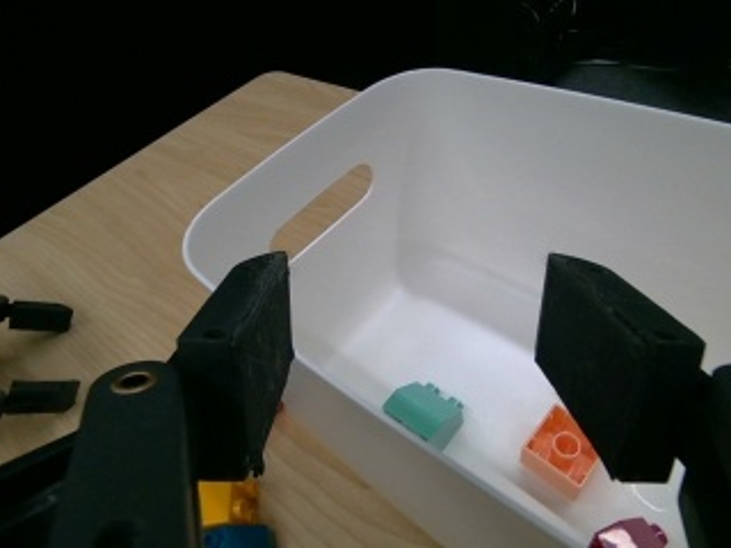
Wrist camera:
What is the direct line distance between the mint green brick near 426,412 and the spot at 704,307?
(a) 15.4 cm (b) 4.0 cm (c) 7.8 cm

(a)

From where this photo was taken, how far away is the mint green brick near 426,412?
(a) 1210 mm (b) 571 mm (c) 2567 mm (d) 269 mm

(d)

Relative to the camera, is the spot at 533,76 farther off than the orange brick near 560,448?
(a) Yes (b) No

(a)

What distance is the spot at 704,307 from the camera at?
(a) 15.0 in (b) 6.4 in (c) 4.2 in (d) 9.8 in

(d)

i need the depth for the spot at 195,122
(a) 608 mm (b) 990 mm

(a)

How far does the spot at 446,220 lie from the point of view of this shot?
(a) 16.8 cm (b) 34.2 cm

(b)

